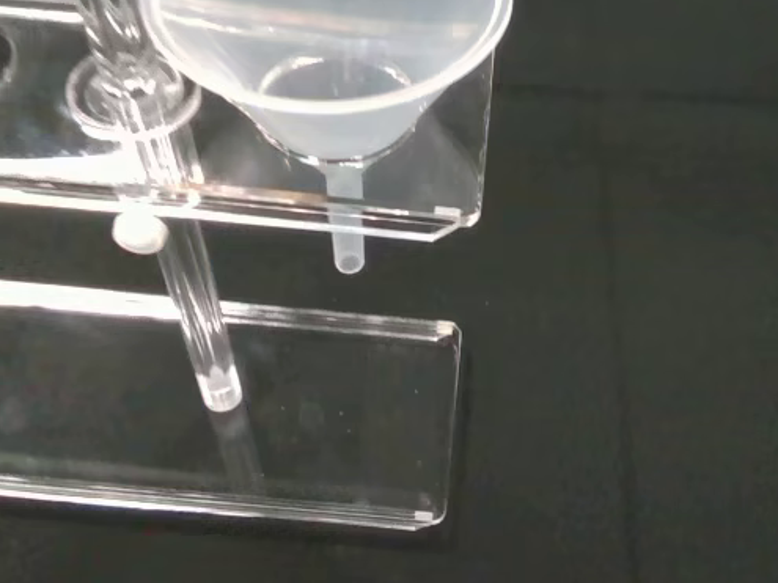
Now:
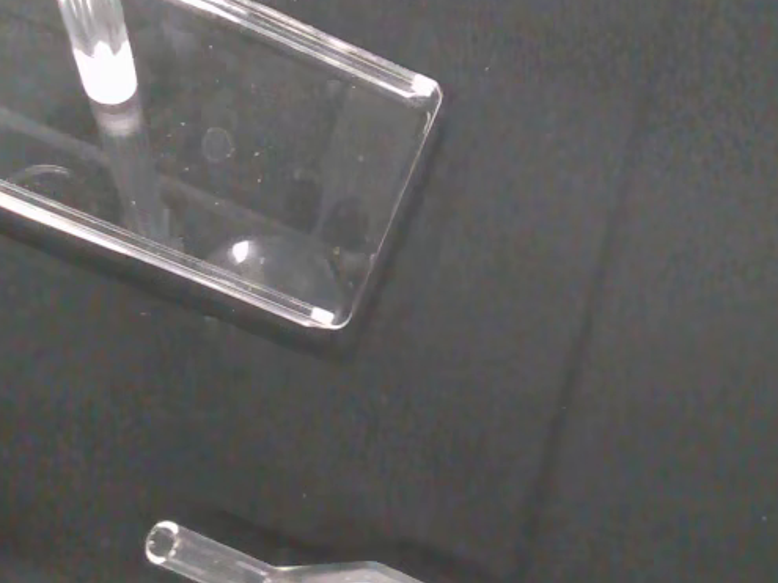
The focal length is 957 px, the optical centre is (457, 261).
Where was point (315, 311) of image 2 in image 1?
[417, 514]
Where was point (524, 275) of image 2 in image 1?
[565, 441]
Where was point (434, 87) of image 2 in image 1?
[453, 326]
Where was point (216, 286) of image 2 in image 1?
[334, 520]
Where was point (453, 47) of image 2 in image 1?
[457, 295]
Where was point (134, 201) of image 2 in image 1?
[255, 475]
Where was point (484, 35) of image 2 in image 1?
[476, 280]
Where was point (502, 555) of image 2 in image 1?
out of view
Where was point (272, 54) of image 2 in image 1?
[330, 340]
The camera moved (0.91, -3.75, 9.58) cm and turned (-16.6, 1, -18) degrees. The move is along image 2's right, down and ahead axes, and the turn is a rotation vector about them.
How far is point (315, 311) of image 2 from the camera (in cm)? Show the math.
In image 1: (417, 514)
Lens distortion: small
Without the rotation = (417, 514) rotated by (16.6, -1, 18) degrees = (370, 209)
Shift in y = 209 - 311 = -102 px
Pixels from centre = 209 - 261 = -52 px
Depth = (focal length × move down - pixels from centre × move ahead) / shift = (957 × (-3.75) - (-52) × 9.58) / (-102) = (-3588.75 - (-498.16)) / (-102) = -3090.59 / (-102) = 30.3 cm
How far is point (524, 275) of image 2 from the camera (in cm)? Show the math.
In image 1: (565, 441)
Lens distortion: small
Without the rotation = (565, 441) rotated by (16.6, -1, 18) degrees = (530, 187)
Shift in y = 187 - 275 = -88 px
Pixels from centre = 187 - 261 = -74 px
Depth = (focal length × move down - pixels from centre × move ahead) / shift = (957 × (-3.75) - (-74) × 9.58) / (-88) = (-3588.75 - (-708.92)) / (-88) = -2879.83 / (-88) = 32.7 cm
